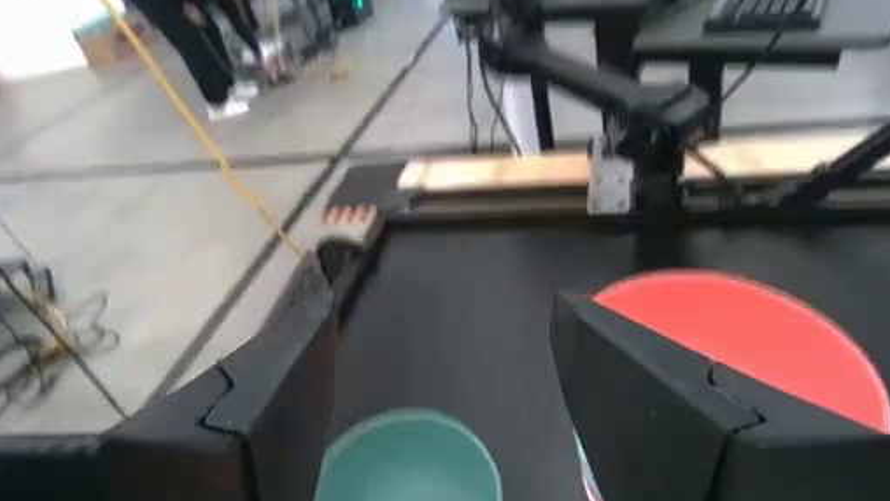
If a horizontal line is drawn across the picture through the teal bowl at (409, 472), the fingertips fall above it.
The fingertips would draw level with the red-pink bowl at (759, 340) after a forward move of 19.4 cm.
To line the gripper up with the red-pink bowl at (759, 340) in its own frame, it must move 12.4 cm down.
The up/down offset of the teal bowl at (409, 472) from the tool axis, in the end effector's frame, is 29.6 cm down.
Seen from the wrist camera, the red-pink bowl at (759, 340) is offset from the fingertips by 20.5 cm to the right.
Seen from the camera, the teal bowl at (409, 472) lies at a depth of 46.5 cm.
